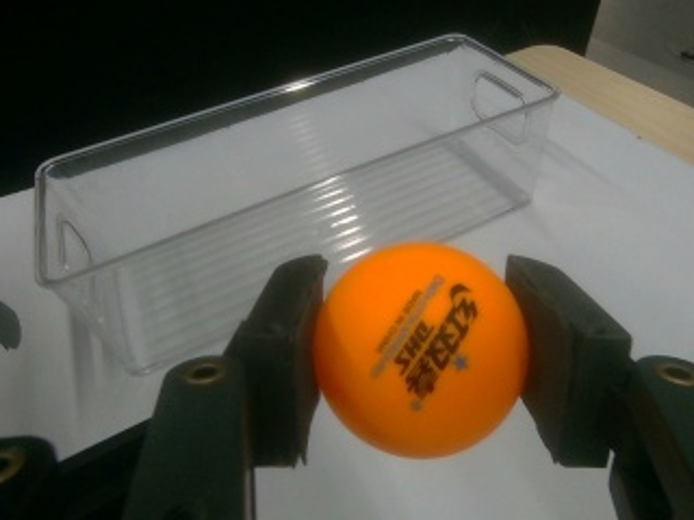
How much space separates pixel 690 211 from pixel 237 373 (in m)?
0.306

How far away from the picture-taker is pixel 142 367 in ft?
0.796

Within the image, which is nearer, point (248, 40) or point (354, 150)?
point (354, 150)

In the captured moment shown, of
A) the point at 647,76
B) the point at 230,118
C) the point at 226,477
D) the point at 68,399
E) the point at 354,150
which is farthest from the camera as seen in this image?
the point at 647,76

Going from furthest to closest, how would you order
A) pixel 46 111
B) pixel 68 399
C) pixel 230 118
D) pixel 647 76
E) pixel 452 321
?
pixel 647 76
pixel 46 111
pixel 230 118
pixel 68 399
pixel 452 321

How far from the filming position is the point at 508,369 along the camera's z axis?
0.250 ft

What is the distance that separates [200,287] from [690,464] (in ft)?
0.695

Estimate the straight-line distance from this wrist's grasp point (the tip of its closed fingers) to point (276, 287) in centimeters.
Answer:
3.8

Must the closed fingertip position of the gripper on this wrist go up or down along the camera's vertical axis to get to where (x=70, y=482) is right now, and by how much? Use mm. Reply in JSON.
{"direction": "down", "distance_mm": 21}

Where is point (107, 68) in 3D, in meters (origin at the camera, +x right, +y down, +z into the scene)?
(-0.516, -0.415, 1.043)

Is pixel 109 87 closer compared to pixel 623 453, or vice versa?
pixel 623 453

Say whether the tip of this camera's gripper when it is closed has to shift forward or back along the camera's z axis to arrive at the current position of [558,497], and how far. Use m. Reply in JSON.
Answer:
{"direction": "forward", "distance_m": 0.067}

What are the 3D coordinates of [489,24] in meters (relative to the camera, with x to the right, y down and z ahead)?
(0.408, -0.674, 1.322)

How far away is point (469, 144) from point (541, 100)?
0.146 ft

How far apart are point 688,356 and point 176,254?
0.236 metres

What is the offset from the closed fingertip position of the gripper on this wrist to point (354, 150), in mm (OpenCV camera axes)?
(-9, -82, 213)

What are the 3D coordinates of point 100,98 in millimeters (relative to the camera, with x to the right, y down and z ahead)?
(-551, -363, 1083)

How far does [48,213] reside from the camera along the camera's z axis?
229 millimetres

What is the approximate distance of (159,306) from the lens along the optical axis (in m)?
0.232

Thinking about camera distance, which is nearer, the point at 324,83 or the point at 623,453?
the point at 623,453

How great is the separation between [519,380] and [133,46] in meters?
1.171

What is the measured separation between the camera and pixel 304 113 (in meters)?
0.290

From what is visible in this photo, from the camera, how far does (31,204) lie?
34.8 centimetres

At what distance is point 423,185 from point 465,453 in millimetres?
128

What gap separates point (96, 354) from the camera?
0.253 m

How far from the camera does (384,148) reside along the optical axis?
33.5cm

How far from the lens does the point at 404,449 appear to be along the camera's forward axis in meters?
0.076
